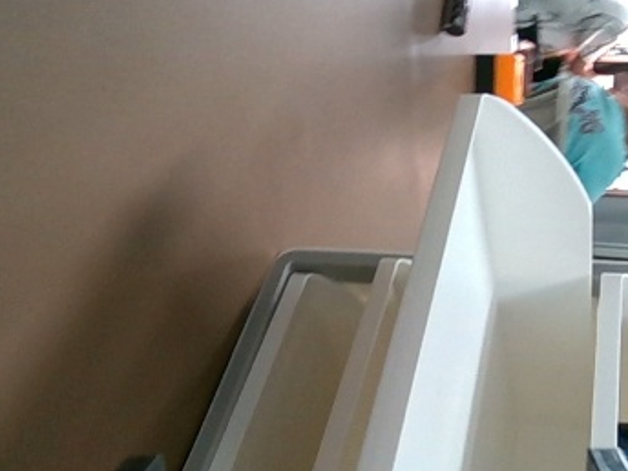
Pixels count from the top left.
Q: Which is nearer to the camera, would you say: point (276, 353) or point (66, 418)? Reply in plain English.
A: Point (66, 418), I think.
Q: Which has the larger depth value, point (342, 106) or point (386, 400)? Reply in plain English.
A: Point (342, 106) is the more distant one.
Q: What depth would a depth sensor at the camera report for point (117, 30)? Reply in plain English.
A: 32.5 centimetres from the camera.
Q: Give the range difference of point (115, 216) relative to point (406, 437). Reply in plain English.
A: About 9.4 centimetres further away.
